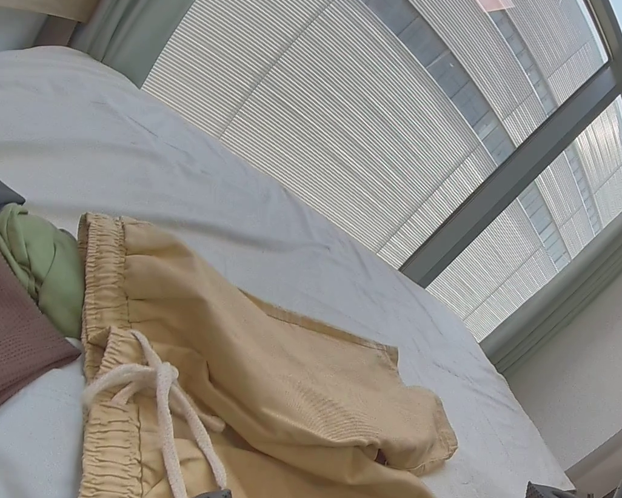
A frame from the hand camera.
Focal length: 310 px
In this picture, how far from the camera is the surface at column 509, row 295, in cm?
166.3cm

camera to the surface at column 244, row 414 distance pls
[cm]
17.9cm

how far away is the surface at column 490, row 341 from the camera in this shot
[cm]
161.8cm

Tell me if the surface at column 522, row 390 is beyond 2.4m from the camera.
no

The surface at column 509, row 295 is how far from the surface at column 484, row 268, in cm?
34.9cm

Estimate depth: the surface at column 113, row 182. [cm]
40.0cm

